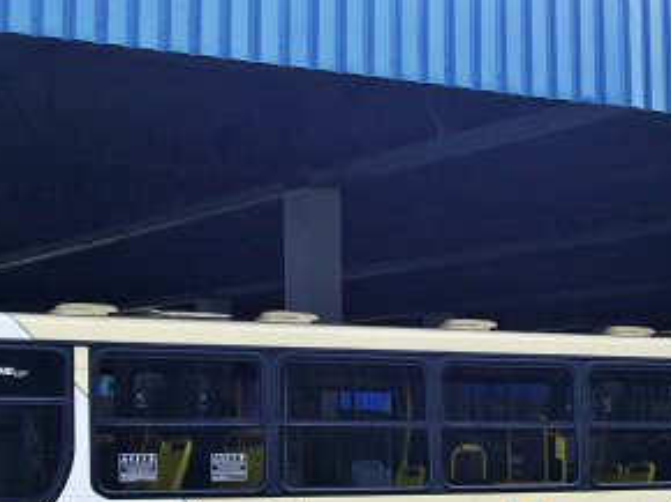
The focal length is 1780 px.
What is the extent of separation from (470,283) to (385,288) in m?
1.86

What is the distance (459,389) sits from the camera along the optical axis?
563 inches

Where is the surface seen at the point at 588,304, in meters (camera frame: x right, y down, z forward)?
(5.92, 1.24, 41.40)

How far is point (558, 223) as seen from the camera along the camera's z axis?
27.1m

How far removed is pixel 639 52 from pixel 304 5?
374 cm

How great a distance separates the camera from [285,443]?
13459 millimetres

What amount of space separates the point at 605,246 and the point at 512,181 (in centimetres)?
667

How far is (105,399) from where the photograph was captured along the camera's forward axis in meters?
12.8

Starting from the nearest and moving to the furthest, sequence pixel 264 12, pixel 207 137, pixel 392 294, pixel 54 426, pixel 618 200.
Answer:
pixel 54 426
pixel 264 12
pixel 207 137
pixel 618 200
pixel 392 294

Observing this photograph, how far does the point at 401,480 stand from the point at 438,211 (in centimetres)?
1290

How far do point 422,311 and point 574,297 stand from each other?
4480 mm

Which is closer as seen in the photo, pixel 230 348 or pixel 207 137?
pixel 230 348

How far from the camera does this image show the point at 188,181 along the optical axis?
73.7ft

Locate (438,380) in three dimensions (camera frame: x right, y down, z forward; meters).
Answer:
(0.83, 1.04, 14.22)

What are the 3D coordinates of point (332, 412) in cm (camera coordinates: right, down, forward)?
(-3, 125, 1373)

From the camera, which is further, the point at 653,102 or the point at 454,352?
the point at 653,102

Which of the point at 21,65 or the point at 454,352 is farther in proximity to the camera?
the point at 21,65

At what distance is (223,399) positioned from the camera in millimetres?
13255

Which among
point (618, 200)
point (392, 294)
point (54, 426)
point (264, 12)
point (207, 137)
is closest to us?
point (54, 426)

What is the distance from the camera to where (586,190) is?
2411 centimetres

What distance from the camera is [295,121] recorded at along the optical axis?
19.0m

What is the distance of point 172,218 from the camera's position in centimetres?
2383

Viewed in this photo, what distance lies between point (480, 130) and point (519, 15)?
260 centimetres
